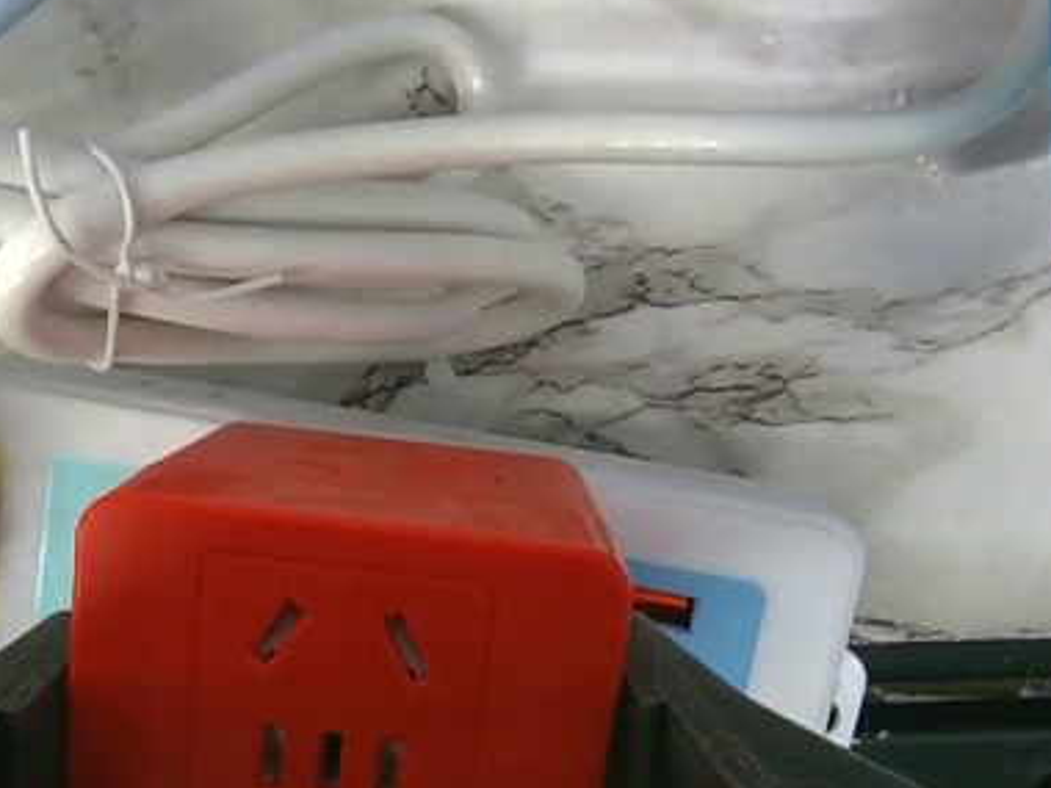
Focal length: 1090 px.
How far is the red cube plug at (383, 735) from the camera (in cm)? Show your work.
Real size ≈ 5.5 cm
Edges: (74, 700), (604, 760)
Size in pixels = √((604 - 74)² + (760 - 700)²) = 533 px
Depth = focal length · real size / size in pixels = 1090 · 5.5 / 533 = 11.2 cm
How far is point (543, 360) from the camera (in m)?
0.212
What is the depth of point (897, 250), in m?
0.189
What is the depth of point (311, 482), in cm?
12.2
